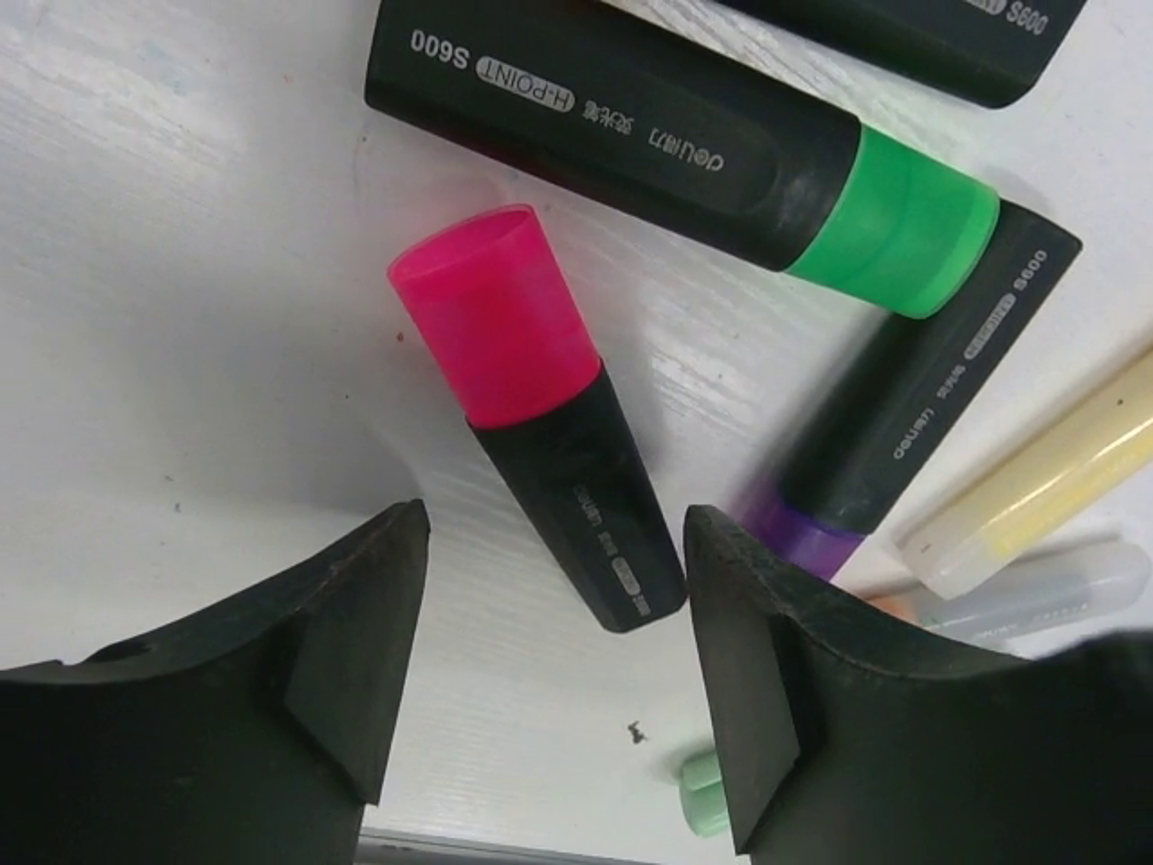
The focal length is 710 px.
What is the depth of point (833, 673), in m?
0.067
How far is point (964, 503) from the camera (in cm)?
17.9
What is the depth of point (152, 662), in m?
0.070
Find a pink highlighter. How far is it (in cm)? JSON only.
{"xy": [481, 289], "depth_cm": 11.0}
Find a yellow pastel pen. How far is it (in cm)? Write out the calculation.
Position in the image: (1099, 446)
Opposite edges: (1023, 447), (1072, 514)
Apparent size = √((1072 - 1023)² + (514 - 447)²) = 83 px
Actual size ≈ 2.1 cm
Depth = focal length · actual size / apparent size = 710 · 2.1 / 83 = 18.0 cm
